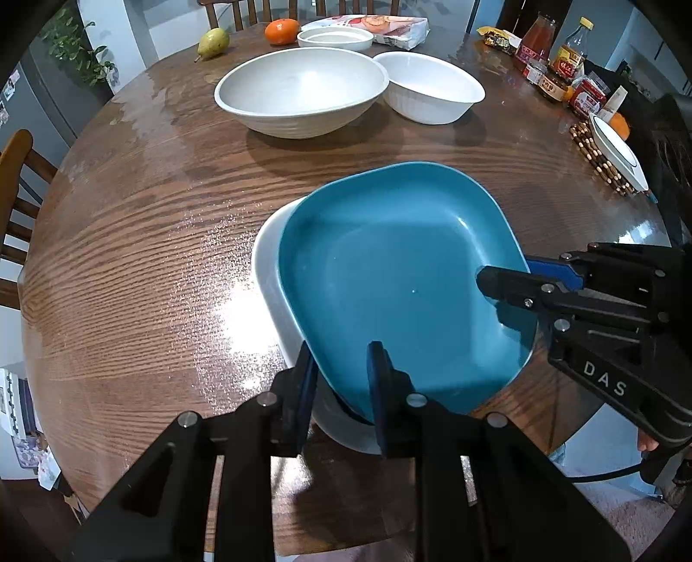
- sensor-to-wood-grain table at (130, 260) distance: 16.0 centimeters.
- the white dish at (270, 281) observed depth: 13.2 centimeters.
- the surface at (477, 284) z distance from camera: 14.1 centimeters.
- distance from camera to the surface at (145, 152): 20.3 centimeters.
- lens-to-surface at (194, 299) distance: 15.3 centimeters.
